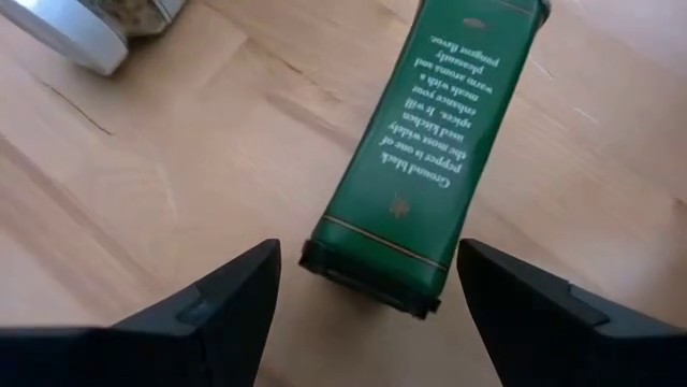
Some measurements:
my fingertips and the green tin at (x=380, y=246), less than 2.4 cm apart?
no

